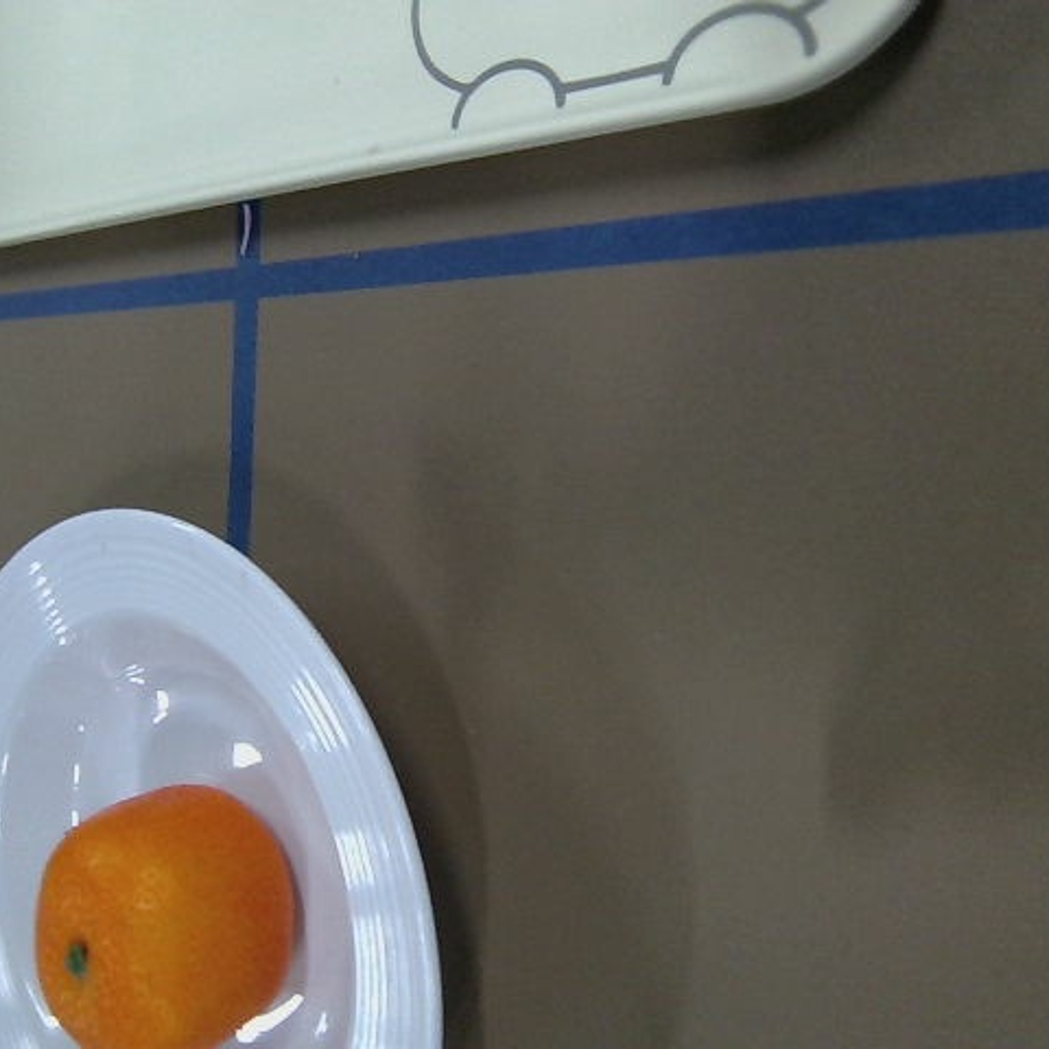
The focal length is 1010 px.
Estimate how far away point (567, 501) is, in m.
0.235
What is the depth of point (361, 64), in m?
0.268
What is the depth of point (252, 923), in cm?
26.0
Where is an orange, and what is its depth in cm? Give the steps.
Pixel: (167, 901)
Edges: (38, 916), (293, 916)
Apparent size = 293 - 38 = 255 px
Physical size ≈ 6.7 cm
Depth = focal length * physical size / apparent size = 1010 * 6.7 / 255 = 26.5 cm
